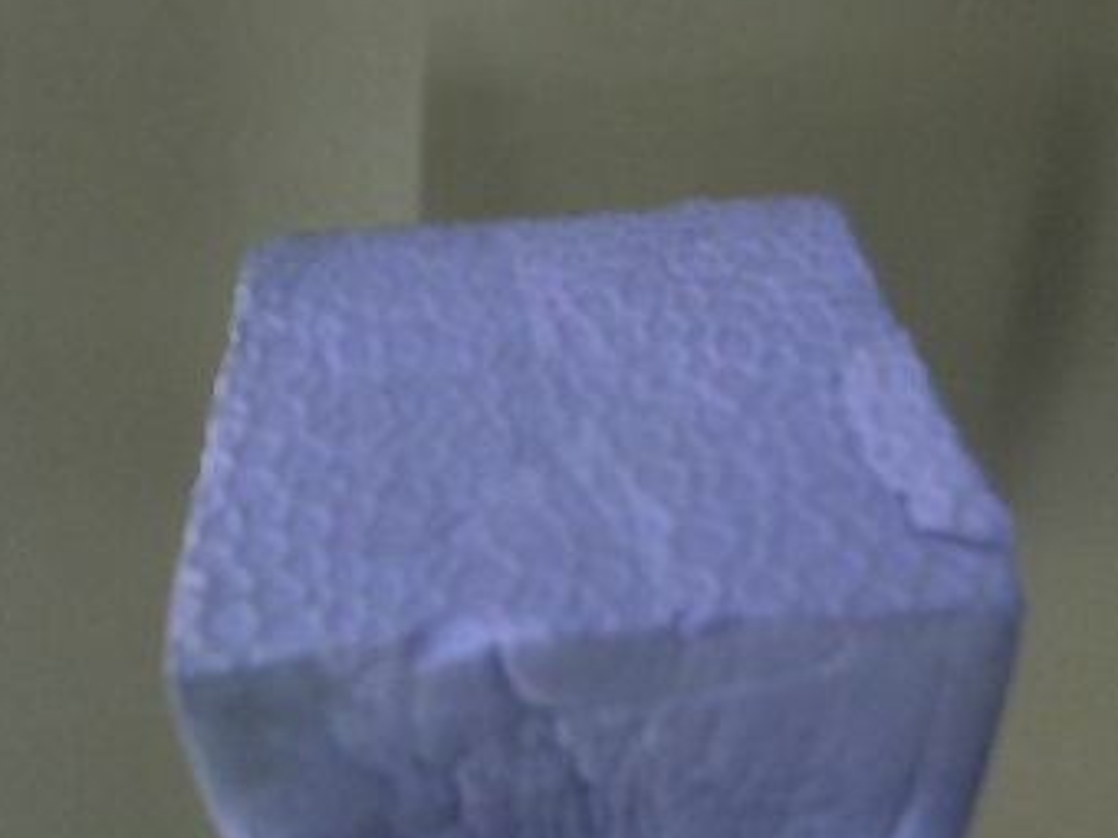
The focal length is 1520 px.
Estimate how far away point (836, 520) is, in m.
0.111
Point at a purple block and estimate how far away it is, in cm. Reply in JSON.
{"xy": [600, 599], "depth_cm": 10.6}
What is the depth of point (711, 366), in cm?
12.7
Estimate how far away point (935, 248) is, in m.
0.184
